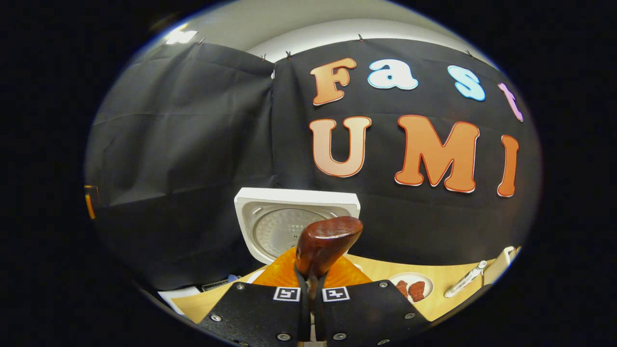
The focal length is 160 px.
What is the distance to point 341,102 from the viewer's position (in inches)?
25.69

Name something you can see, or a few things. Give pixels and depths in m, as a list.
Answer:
- cooker [297,226]: 0.251 m
- spoon [328,239]: 0.069 m

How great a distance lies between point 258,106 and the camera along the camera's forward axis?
0.829 meters

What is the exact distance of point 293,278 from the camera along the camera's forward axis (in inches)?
2.95

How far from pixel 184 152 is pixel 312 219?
63.3 centimetres

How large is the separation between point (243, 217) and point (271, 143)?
0.791 meters

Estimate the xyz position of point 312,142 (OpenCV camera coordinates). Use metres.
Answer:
(0.015, -0.204, 0.797)

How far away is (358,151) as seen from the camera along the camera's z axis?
0.641 metres

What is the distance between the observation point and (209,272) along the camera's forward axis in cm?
56.3

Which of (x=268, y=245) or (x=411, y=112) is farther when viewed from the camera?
(x=411, y=112)

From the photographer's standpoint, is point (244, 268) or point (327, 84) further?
point (244, 268)

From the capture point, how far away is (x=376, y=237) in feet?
2.057

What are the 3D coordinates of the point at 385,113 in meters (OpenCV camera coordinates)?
(0.321, -0.303, 0.545)

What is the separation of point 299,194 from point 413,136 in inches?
21.32

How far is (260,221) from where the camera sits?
9.68 inches

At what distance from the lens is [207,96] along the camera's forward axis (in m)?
0.540

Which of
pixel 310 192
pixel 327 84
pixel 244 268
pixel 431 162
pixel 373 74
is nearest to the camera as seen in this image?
pixel 310 192

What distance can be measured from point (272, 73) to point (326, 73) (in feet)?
1.564
